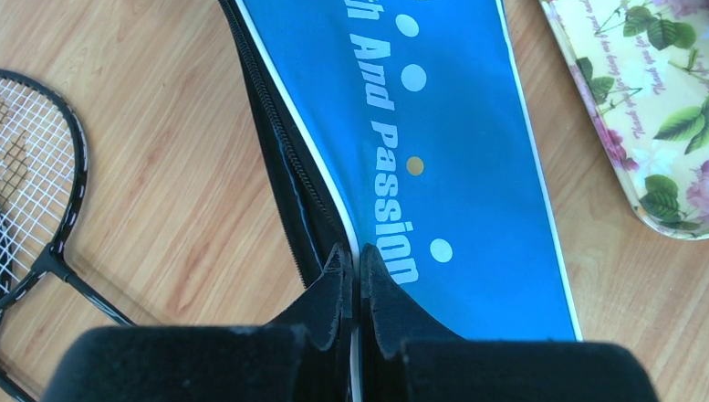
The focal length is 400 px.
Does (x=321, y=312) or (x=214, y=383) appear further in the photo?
(x=321, y=312)

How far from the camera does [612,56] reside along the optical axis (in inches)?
8.49

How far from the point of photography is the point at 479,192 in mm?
184

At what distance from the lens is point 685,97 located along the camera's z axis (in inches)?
7.96

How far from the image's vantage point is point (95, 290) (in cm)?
27.5

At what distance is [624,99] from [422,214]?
0.454ft

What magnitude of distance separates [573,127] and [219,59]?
23.9 cm

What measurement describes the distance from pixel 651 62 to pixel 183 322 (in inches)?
12.62

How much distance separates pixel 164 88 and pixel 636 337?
336mm

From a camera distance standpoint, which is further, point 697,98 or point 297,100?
point 697,98

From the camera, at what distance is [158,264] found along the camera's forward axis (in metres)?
0.267

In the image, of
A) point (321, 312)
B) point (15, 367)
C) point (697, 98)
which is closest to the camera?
point (321, 312)

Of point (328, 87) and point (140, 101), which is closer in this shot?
point (328, 87)

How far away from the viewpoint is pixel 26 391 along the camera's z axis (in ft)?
0.896

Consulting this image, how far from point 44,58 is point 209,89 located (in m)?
0.169

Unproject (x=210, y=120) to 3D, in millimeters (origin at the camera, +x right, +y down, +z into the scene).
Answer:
(-101, -57, 280)

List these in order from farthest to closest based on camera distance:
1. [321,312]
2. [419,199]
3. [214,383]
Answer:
1. [419,199]
2. [321,312]
3. [214,383]

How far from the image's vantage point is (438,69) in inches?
7.31

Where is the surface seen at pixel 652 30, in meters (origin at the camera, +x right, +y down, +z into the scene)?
(0.164, -0.093, 0.213)

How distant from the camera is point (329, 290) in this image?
0.098 meters

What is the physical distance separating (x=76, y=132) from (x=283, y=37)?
0.236 meters

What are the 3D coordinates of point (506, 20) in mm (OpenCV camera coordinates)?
(93, -110, 239)

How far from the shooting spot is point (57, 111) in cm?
31.5
